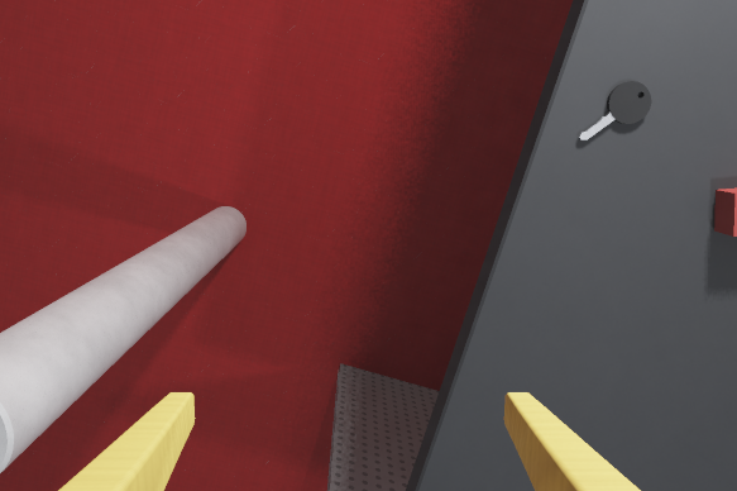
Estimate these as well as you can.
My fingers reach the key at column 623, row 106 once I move 17.9 centimeters to the right, 8.8 centimeters up and 24.0 centimeters forward.
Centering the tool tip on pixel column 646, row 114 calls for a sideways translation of 19.4 centimeters to the right.
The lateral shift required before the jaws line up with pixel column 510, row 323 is 11.4 centimeters to the right.
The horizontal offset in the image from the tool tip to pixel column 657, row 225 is 21.1 centimeters to the right.
